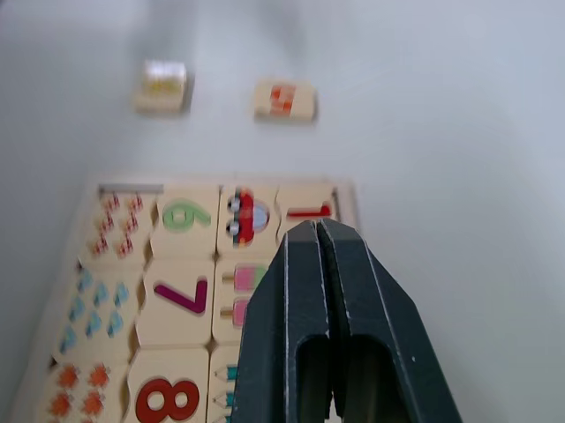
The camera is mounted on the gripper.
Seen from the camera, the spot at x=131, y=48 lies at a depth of 22 centimeters.
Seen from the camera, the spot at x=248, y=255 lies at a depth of 15 centimeters.
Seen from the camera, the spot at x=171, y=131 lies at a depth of 19 centimeters.
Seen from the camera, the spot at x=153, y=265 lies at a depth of 14 centimeters.
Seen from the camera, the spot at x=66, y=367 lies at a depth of 12 centimeters.
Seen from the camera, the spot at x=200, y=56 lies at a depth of 22 centimeters.
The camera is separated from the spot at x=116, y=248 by 15 centimeters.
